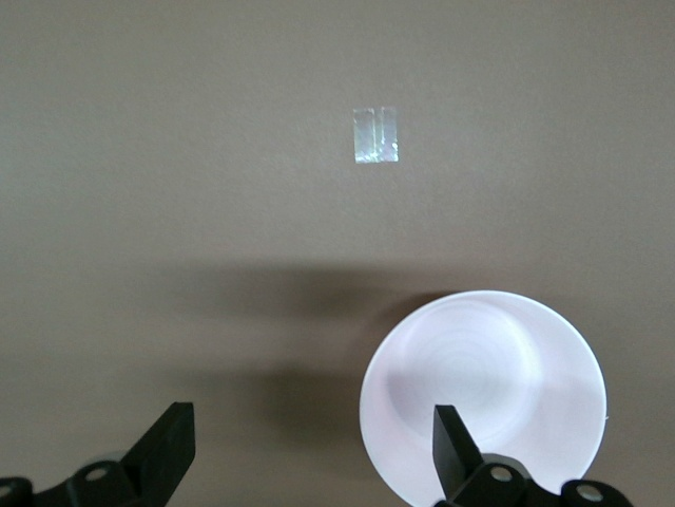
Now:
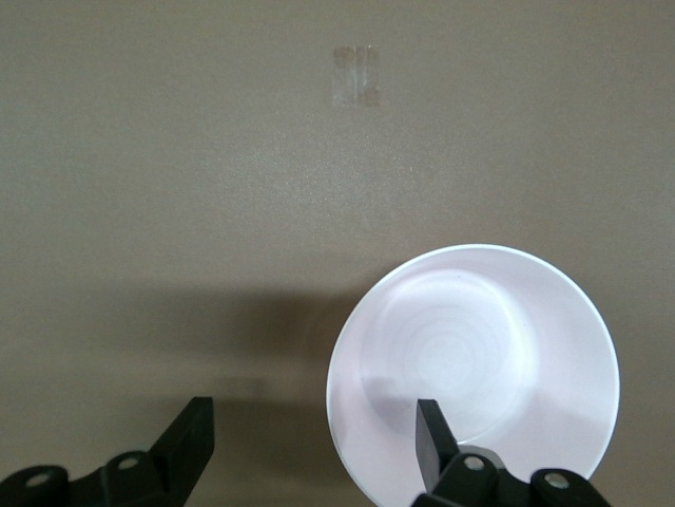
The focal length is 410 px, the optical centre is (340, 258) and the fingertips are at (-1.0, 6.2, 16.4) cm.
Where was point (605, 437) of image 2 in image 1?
[597, 439]
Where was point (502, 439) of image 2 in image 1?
[513, 439]
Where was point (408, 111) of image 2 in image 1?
[421, 163]
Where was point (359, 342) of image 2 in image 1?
[387, 362]
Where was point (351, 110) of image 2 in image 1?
[372, 164]
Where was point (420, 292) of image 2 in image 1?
[438, 319]
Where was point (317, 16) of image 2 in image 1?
[340, 85]
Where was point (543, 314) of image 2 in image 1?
[544, 338]
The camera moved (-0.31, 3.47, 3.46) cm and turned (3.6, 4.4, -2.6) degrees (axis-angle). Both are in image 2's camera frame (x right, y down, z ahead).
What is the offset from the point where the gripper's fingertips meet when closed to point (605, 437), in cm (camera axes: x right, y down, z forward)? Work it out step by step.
Match in image 1: (597, 439)
Lens distortion: small
Without the rotation = (597, 439) rotated by (-3.6, -4.4, 2.6) degrees = (553, 473)
Disparity in x = 553 − 605 = -52 px
Pixels from centre = 553 − 340 = 213 px
Depth = (focal length × move right − pixels from centre × move ahead) / disparity = (410 × (-0.31) − 213 × 3.46) / (-52) = (-127.1 − 736.98) / (-52) = -864.08 / (-52) = 16.6 cm
Right of the camera ≈ 10.9 cm
Down from the camera ≈ 7.4 cm
From the fingertips = (right, down, depth) − fingertips = (10.9, 7.4, 16.6) − (-1.0, 6.2, 16.4) = (11.9, 1.2, 0.2) cm
Would closing now pinch that exact spot? no
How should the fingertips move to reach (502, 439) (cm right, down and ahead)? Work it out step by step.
Match in image 1: (513, 439)
Lens distortion: small
Without the rotation = (513, 439) rotated by (-3.6, -4.4, 2.6) degrees = (473, 472)
Disparity in y = 472 − 439 = 33 px
Pixels from centre = 472 − 258 = 214 px
Depth = (focal length × move down − pixels from centre × move ahead) / disparity = (410 × 3.47 − 214 × 3.46) / 33 = (1422.7 − 740.44) / 33 = 682.26 / 33 = 20.7 cm
Right of the camera = (x − centre x) × depth / focal length = (502 − 340) × 20.7 / 410 = 8.2 cm
Down from the camera = (y − centre y) × depth / focal length = (439 − 258) × 20.7 / 410 = 9.1 cm
From the fingertips = (right, down, depth) − fingertips = (8.2, 9.1, 20.7) − (-1.0, 6.2, 16.4) = (9.2, 2.9, 4.3) cm
Would closing now pinch that exact spot? no
